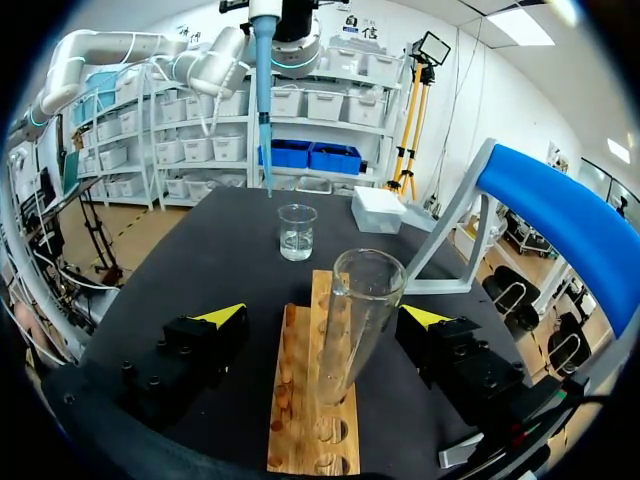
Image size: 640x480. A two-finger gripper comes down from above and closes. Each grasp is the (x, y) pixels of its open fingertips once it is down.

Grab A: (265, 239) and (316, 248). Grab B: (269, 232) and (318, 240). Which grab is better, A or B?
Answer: B

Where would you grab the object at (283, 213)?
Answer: [[271, 227], [321, 229]]

